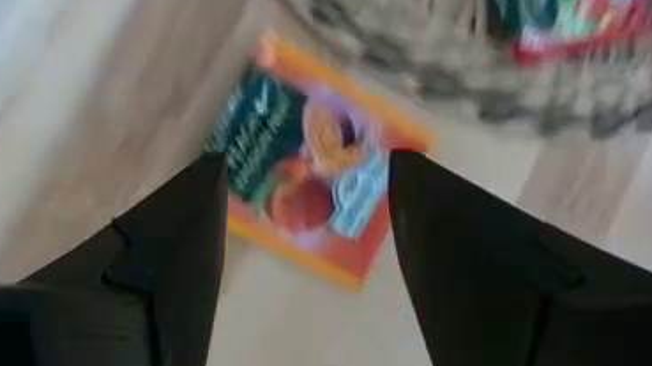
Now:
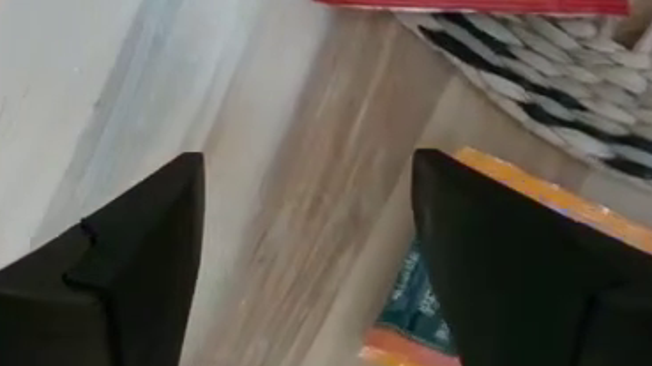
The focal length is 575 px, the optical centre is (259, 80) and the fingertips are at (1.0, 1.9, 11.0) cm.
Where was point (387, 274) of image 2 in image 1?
[205, 129]
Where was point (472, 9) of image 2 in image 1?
out of view
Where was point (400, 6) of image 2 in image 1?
out of view
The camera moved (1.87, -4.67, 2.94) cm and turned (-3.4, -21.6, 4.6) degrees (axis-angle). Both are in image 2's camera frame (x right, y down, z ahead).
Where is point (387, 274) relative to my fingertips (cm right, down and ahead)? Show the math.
Same point in image 1: (205, 129)
Lens distortion: small
Without the rotation = (205, 129) rotated by (3.4, 21.6, -4.6) degrees = (429, 91)
Parallax in y = 91 - 274 = -183 px
Pixels from centre = 91 - 80 = 11 px
Depth = (focal length × move down - pixels from centre × move ahead) / parallax = (575 × (-4.67) - 11 × 2.94) / (-183) = (-2685.25 - 32.34) / (-183) = -2717.59 / (-183) = 14.9 cm
Right of the camera = (x - centre x) × depth / focal length = (387 - 259) × 14.9 / 575 = 3.3 cm
Down from the camera = (y - centre y) × depth / focal length = (274 - 80) × 14.9 / 575 = 5.0 cm
From the fingertips = (right, down, depth) - fingertips = (3.3, 5.0, 14.9) - (1.0, 1.9, 11.0) = (2.3, 3.1, 3.9) cm
Would the fingertips close on that exact spot? no
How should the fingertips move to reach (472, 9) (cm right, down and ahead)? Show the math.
Same point in image 1: out of view, so can't triangulate
Estimated depth ≈ 13.9 cm
Right of the camera = (x - centre x) × depth / focal length = (472 - 259) × 13.9 / 575 = 5.1 cm
Down from the camera = (y - centre y) × depth / focal length = (9 - 80) × 13.9 / 575 = -1.7 cm
From the fingertips = (right, down, depth) - fingertips = (5.1, -1.7, 13.9) - (1.0, 1.9, 11.0) = (4.1, -3.6, 2.9) cm
Would the fingertips close on that exact spot? no
